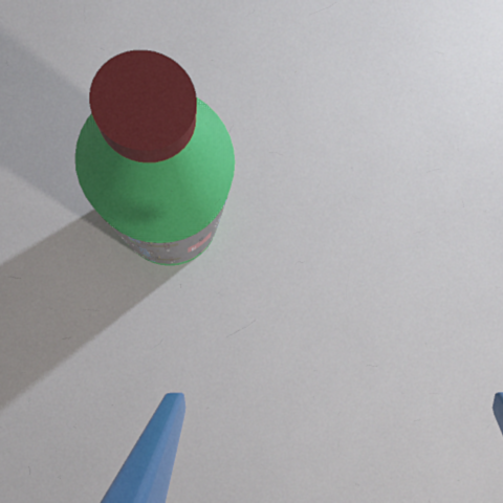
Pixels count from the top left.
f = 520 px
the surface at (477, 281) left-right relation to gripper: right
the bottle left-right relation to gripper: left
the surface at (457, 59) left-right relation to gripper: right
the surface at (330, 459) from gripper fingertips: 0.251 m
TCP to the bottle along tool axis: 0.055 m
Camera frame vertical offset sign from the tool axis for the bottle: up
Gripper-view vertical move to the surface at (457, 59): up
